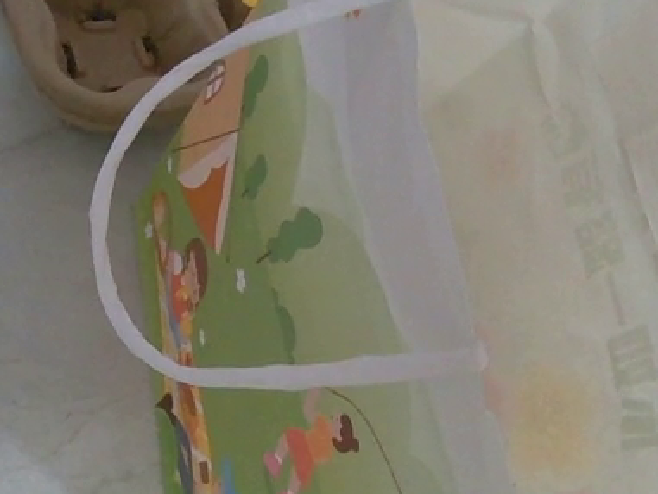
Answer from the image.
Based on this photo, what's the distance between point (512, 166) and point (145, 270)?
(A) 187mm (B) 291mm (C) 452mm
A

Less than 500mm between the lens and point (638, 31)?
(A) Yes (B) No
A

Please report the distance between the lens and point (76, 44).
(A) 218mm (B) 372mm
B

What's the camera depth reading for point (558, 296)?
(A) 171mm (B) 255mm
B

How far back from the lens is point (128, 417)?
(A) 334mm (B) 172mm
A

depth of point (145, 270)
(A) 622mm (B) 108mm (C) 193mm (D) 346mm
D

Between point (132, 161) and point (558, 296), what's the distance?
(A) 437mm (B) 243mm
B

